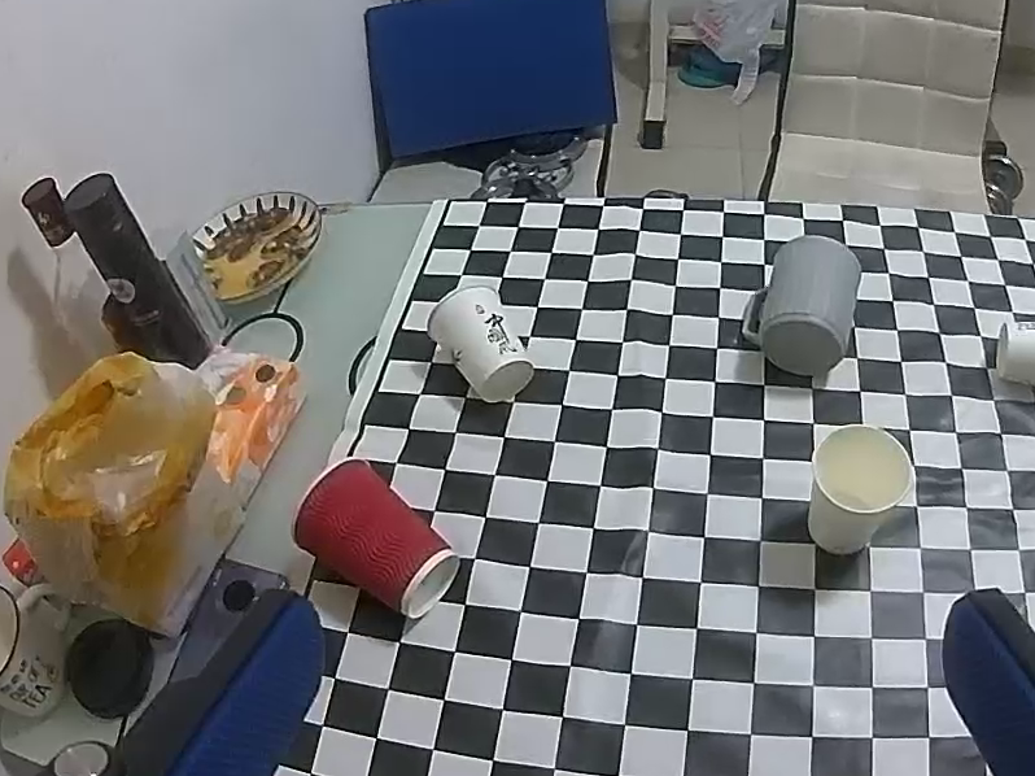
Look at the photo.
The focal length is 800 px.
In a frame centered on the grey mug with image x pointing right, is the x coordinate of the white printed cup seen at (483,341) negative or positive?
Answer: Negative.
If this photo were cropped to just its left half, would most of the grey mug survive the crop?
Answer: No.
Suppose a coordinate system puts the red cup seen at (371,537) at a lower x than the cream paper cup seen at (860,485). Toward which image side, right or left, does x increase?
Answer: Right.
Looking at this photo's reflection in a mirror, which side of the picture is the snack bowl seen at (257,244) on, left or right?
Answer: Right.
